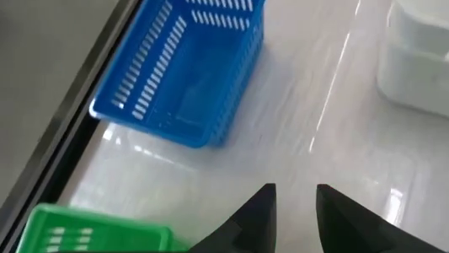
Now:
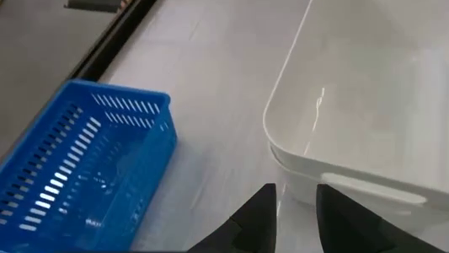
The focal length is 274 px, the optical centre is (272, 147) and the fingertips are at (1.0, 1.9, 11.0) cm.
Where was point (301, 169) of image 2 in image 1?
[425, 47]
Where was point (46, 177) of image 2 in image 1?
[145, 77]
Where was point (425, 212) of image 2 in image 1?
out of view
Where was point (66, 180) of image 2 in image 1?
[159, 82]
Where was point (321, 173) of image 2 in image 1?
out of view
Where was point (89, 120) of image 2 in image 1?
[177, 18]
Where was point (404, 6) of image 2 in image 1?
out of view
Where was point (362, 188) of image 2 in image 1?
out of view
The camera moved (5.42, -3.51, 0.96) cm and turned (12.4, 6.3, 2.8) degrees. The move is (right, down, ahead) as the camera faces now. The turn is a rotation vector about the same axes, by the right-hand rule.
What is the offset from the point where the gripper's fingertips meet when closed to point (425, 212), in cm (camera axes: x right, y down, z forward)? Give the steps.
Match in image 1: out of view, so can't triangulate
Depth by eye ≈ 15.8 cm
Right of the camera ≈ 9.0 cm
Down from the camera ≈ 3.8 cm
From the fingertips = (right, down, depth) - fingertips = (9.0, 3.8, 15.8) - (1.0, 1.9, 11.0) = (8.0, 1.9, 4.8) cm
Between the fingers? no
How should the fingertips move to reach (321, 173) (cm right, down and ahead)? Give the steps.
Match in image 1: out of view, so can't triangulate
Depth by eye ≈ 15.6 cm
Right of the camera = (x - centre x) * depth / focal length = (321 - 272) * 15.6 / 274 = 2.8 cm
Down from the camera = (y - centre y) * depth / focal length = (173 - 147) * 15.6 / 274 = 1.5 cm
From the fingertips = (right, down, depth) - fingertips = (2.8, 1.5, 15.6) - (1.0, 1.9, 11.0) = (1.8, -0.4, 4.6) cm
Between the fingers? no
